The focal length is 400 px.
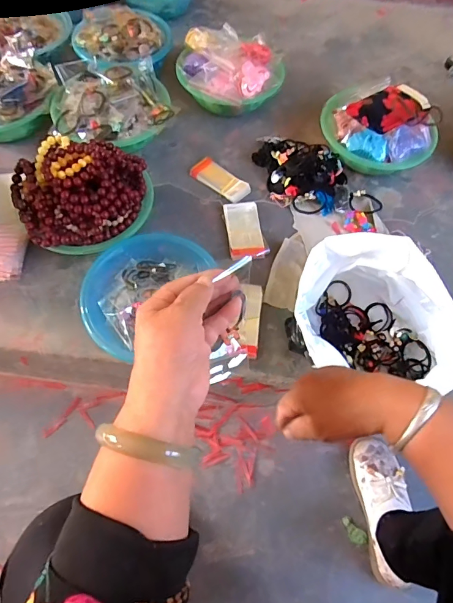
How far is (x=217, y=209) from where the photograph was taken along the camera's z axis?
0.800 metres

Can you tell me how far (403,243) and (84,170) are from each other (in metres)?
0.515

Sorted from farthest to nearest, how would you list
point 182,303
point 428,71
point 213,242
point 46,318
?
point 428,71 → point 213,242 → point 46,318 → point 182,303

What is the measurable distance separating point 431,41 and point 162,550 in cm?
152.1

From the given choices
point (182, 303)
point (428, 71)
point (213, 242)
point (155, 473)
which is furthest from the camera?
point (428, 71)

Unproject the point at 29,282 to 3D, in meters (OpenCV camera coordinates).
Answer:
(-0.357, -0.035, 0.718)

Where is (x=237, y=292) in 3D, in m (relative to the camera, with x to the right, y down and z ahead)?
(0.010, -0.009, 0.364)

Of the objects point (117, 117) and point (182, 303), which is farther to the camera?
point (117, 117)

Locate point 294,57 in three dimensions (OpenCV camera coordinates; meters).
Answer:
(0.193, -0.691, 1.118)

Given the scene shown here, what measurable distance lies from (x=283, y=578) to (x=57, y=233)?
28.21 inches

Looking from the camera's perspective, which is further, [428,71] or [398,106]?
[428,71]

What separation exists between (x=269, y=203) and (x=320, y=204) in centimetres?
10.4

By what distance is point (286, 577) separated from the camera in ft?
2.300

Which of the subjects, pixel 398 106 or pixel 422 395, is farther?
pixel 398 106

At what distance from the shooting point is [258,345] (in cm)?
68.0

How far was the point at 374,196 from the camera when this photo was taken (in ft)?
2.757

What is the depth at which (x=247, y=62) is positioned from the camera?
2.800ft

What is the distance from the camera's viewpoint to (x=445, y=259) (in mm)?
781

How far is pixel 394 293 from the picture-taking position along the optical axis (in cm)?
69.1

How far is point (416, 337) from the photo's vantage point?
68.2 centimetres

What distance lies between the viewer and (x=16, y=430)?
778 mm

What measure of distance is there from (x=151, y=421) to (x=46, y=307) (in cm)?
52.1

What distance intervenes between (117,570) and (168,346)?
134mm
